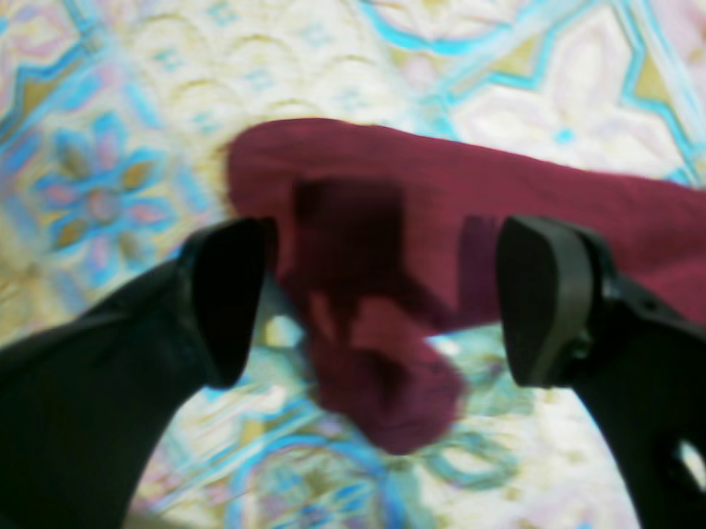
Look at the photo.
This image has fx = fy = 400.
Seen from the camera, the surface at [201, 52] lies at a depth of 0.17 m.
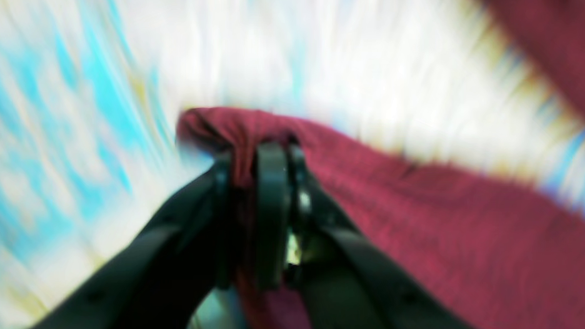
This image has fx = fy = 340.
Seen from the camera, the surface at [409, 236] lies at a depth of 0.17 m.
